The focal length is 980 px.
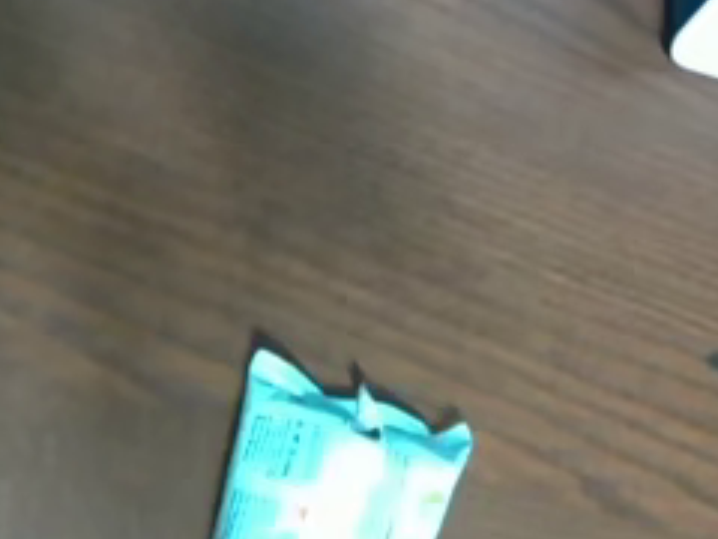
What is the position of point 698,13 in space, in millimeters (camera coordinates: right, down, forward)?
(146, -110, 421)

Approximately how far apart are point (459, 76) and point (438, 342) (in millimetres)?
116

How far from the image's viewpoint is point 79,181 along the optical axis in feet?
1.143

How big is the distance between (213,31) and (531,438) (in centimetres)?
20.1

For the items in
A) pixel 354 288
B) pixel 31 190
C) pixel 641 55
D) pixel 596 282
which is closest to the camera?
pixel 31 190

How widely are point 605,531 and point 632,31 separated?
8.90 inches

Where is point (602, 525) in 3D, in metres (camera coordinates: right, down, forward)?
(0.095, 0.100, 0.376)

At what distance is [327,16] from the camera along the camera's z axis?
0.401 meters

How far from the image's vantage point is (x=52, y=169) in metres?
0.346

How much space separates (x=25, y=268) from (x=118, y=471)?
7.7 centimetres

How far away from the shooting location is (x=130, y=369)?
33.6 centimetres

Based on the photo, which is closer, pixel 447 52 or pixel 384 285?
pixel 384 285

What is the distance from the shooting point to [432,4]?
16.48 inches

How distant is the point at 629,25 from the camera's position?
0.451 m

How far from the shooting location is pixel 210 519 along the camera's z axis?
1.082 ft

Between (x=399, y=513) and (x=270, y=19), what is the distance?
0.200m

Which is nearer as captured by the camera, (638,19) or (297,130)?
(297,130)

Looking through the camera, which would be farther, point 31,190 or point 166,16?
point 166,16

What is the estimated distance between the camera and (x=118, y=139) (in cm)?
35.7

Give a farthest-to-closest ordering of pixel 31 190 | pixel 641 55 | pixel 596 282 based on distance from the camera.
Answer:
pixel 641 55 > pixel 596 282 > pixel 31 190

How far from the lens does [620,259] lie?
1.355 feet

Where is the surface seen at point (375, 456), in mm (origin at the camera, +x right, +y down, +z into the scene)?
(6, 63, 327)

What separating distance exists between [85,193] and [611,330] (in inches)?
8.48
